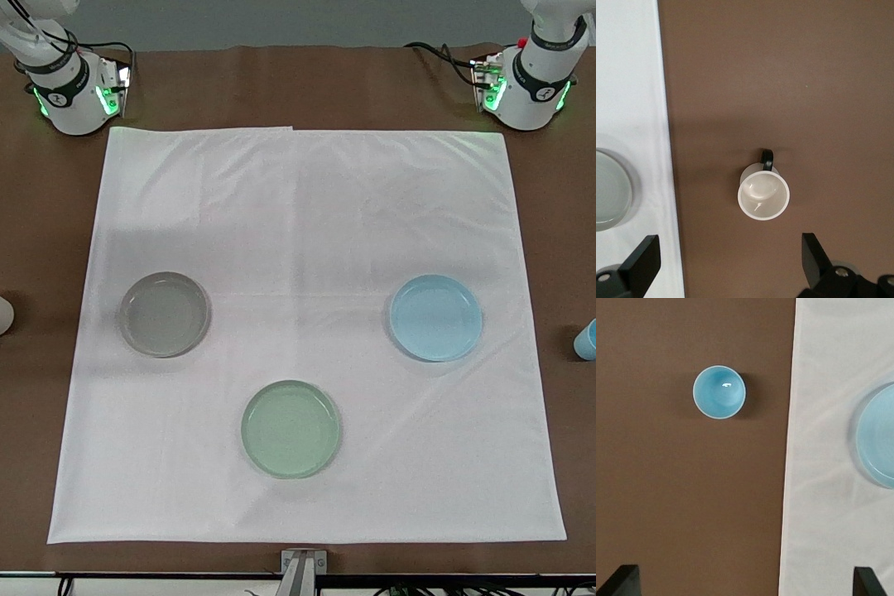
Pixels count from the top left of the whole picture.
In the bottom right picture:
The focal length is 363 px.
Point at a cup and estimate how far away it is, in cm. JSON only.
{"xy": [718, 392], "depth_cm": 60.3}
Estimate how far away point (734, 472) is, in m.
0.631
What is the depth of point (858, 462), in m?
0.618
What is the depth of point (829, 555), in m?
0.653
